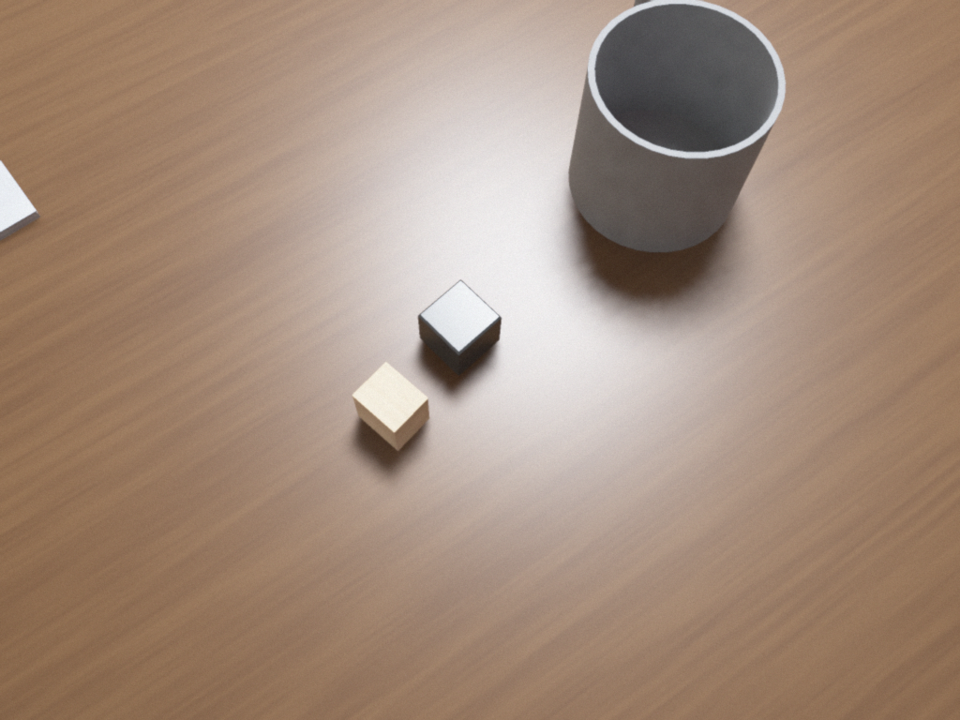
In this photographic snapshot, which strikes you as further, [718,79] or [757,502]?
[718,79]

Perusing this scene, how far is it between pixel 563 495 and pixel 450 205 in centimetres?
16.3

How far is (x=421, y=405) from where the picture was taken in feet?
1.392

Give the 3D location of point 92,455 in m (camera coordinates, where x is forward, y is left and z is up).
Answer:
(0.440, 0.178, -0.044)

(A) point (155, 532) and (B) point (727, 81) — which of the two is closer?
(A) point (155, 532)

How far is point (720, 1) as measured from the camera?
0.552m

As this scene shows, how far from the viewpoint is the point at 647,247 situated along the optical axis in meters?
0.483

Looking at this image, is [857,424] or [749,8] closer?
[857,424]

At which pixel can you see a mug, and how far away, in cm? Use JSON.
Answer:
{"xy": [677, 104], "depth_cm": 50.8}

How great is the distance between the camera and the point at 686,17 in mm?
452

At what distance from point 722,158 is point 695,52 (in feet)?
0.281

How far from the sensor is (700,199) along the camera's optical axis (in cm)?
44.3

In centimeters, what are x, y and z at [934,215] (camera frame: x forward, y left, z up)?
(49.9, -23.7, 7.6)

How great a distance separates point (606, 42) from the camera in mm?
442

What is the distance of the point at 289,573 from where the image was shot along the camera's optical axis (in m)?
0.421

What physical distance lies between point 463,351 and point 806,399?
0.167 metres

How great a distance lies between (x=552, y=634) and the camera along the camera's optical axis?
41.3cm

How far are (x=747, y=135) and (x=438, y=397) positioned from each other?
0.201m
